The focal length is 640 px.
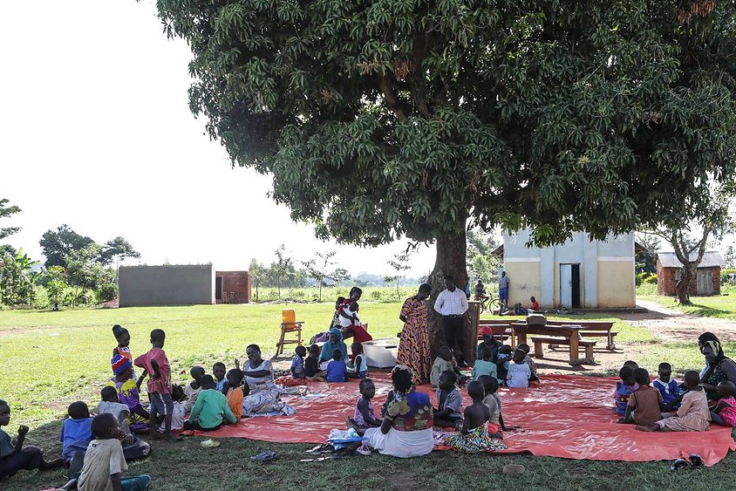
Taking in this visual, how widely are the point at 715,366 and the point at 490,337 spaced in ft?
12.2

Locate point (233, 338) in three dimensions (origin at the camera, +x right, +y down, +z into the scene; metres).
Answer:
(-4.11, 2.85, 19.31)

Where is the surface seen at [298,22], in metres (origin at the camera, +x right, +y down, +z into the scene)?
(-1.10, -3.52, 9.96)

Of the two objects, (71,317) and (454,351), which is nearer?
(454,351)

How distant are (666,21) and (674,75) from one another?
4.79ft

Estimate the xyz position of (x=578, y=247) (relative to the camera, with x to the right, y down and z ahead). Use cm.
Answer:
(1043, 8, 3176)

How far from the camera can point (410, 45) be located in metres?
9.48

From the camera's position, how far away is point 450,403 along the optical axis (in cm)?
795

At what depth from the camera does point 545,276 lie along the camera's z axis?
104ft

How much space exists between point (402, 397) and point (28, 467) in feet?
12.8

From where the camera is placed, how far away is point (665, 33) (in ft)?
35.2

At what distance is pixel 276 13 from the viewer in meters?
9.79

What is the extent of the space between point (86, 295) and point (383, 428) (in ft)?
139

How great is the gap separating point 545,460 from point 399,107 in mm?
6624

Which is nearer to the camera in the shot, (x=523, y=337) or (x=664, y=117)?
(x=664, y=117)

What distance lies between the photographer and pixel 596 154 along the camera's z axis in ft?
30.3

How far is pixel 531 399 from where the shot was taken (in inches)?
391

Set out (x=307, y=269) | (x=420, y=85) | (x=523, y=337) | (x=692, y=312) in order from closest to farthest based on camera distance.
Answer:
(x=420, y=85)
(x=523, y=337)
(x=692, y=312)
(x=307, y=269)

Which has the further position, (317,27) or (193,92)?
(193,92)

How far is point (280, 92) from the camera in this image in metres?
10.4

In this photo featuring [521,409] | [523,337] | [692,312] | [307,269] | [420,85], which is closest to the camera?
[521,409]

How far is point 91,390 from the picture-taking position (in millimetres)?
11069

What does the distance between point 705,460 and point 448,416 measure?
2792 mm
